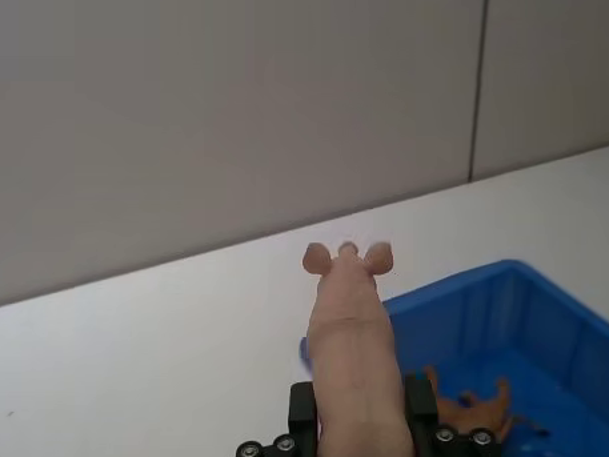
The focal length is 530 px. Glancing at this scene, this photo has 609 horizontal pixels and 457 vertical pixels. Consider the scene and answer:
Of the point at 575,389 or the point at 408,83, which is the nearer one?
the point at 575,389

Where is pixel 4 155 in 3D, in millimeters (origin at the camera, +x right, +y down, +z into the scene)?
(-237, -58, 426)

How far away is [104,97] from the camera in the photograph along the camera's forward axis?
0.43 meters

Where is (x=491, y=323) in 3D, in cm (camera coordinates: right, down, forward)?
(13.8, 7.0, 38.0)

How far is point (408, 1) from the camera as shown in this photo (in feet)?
1.64

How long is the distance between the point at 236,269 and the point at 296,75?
0.623 ft

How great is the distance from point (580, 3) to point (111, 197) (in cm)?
54.5

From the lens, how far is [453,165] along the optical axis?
61.9 centimetres

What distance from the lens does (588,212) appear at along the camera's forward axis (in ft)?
1.79

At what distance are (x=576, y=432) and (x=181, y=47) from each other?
0.41 metres

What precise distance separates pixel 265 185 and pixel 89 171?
162 mm

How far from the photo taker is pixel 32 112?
42.0cm

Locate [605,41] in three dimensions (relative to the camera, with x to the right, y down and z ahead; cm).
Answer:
(36.7, -22.7, 61.3)

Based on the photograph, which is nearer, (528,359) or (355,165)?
(528,359)

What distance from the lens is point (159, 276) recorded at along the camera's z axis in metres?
0.49

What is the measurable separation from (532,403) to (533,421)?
0.054ft

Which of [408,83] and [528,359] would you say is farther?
[408,83]

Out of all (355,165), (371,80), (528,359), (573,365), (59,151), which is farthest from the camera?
(355,165)

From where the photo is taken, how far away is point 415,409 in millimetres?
157

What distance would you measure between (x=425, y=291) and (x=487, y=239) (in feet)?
0.67

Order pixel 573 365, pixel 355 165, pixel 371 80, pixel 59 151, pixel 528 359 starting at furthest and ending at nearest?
pixel 355 165 → pixel 371 80 → pixel 59 151 → pixel 528 359 → pixel 573 365

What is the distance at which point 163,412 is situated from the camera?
36.7cm

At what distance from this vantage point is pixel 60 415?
369mm
